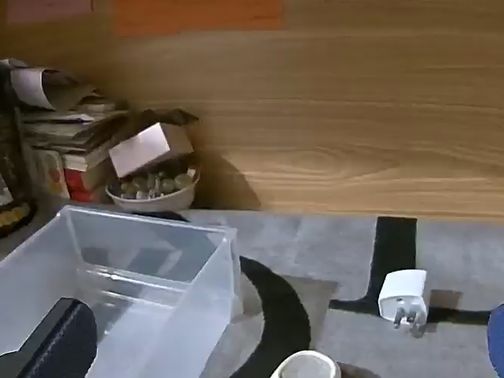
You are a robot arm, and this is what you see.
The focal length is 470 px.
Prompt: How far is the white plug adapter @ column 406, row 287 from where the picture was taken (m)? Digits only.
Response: 0.344

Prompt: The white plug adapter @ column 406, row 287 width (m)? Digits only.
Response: 0.039

